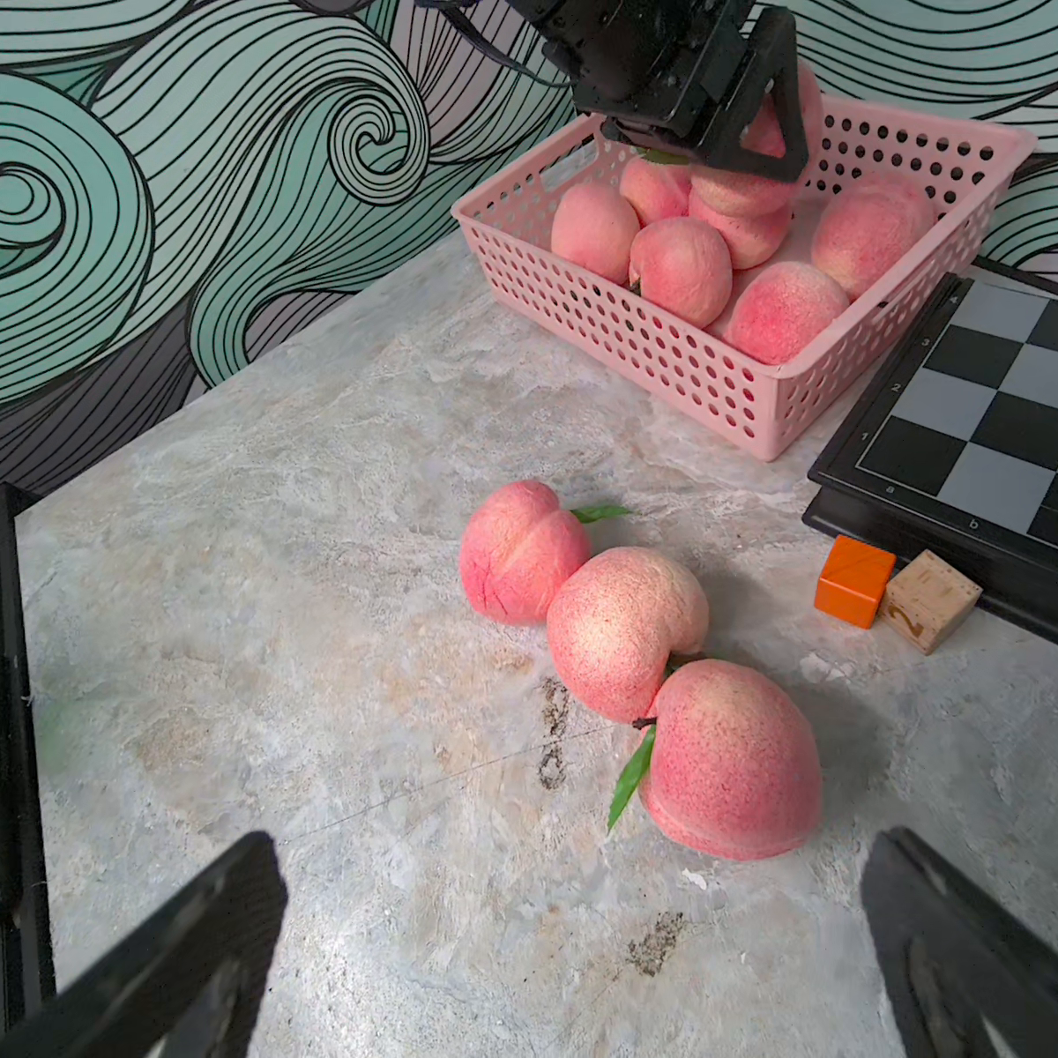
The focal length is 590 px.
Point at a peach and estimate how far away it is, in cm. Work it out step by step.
Pixel: (626, 614)
Endpoints: (569, 689), (676, 563)
Size in pixels = √((676 − 569)² + (689 − 563)²) = 165 px
Real size ≈ 7.5 cm
Depth = focal length × real size / size in pixels = 590 × 7.5 / 165 = 26.8 cm
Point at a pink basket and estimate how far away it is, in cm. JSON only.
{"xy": [755, 402], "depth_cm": 34.4}
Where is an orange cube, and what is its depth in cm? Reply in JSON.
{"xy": [860, 567], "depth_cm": 29.9}
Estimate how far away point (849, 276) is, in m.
0.408
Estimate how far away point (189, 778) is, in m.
0.354
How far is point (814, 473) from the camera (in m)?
0.321
